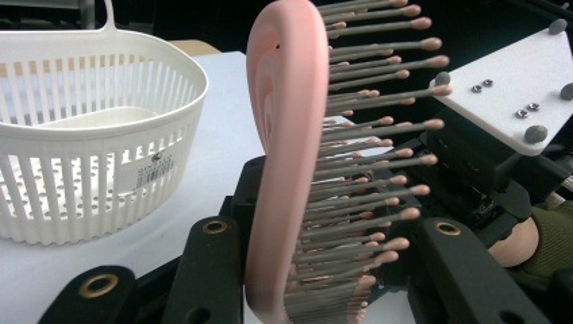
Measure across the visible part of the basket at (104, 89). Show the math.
True size ≈ 15.6 cm
Edge pixels: (104, 27), (104, 234)
Size in pixels = 234 − 27 = 207 px
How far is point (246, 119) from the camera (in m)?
0.405
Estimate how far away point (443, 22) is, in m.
1.060
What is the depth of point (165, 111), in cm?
27.8
